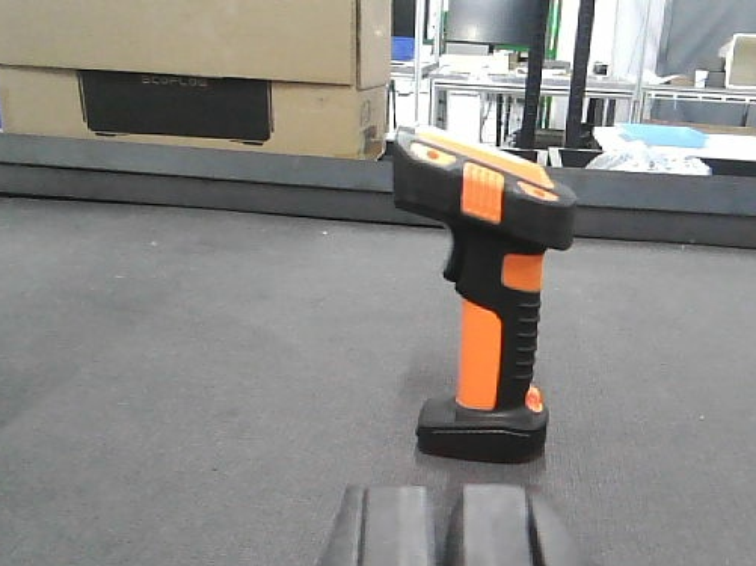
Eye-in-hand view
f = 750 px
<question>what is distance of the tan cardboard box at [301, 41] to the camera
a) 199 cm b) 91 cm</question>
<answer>b) 91 cm</answer>
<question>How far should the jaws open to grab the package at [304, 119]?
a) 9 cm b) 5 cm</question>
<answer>a) 9 cm</answer>
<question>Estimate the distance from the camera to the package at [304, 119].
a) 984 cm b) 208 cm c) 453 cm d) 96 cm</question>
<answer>d) 96 cm</answer>
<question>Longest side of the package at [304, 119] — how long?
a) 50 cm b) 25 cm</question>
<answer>a) 50 cm</answer>
